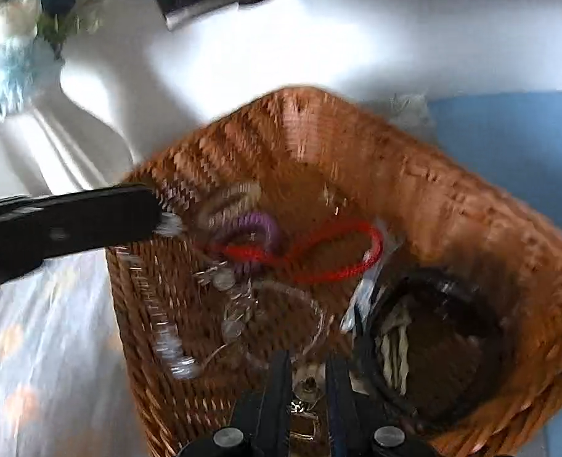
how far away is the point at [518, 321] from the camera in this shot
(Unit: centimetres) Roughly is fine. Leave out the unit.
15
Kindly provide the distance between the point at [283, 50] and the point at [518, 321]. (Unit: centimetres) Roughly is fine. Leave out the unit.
31
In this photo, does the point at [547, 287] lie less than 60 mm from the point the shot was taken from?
No.
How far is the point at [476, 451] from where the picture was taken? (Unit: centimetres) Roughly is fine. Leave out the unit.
9
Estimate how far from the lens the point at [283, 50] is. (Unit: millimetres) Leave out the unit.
339
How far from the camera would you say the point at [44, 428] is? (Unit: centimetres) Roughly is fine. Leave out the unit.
23
